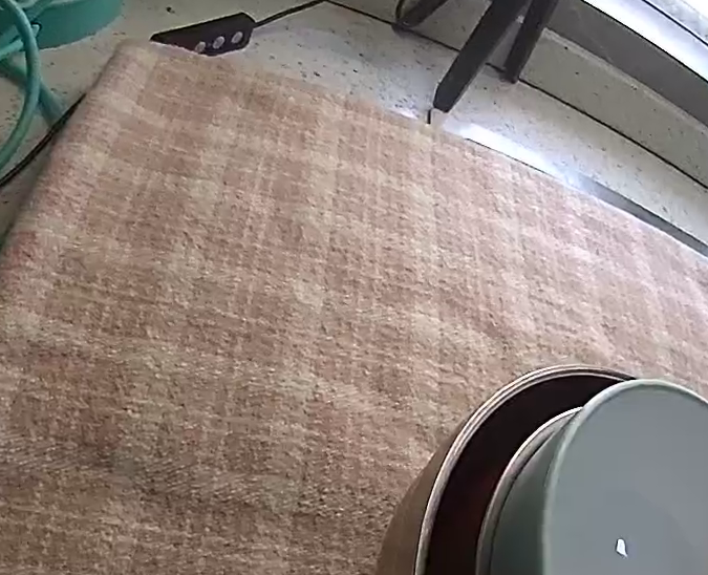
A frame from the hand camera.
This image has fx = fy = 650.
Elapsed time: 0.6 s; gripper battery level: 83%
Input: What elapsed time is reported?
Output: 0.6 s
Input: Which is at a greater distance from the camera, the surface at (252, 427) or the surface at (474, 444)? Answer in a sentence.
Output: The surface at (252, 427), it's more distant.
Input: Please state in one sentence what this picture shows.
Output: The picture shows a pinkish-beige plaid fabric lying on a speckled pale surface, with a rounded grey-green object at the lower right and dark and teal items near the upper edge.
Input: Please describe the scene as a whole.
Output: A plaid fabric in pinkish and beige tones covers most of a speckled pale surface. A smooth grey-green object with a rounded edge occupies the lower right corner, partly surrounded by a dark curved rim. Along the top are a black device with buttons, dark leg-like supports and teal items, with bright light entering from the upper right.
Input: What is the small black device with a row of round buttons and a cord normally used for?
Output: Such a device is normally used to control an electrical appliance or light connected to its cord.
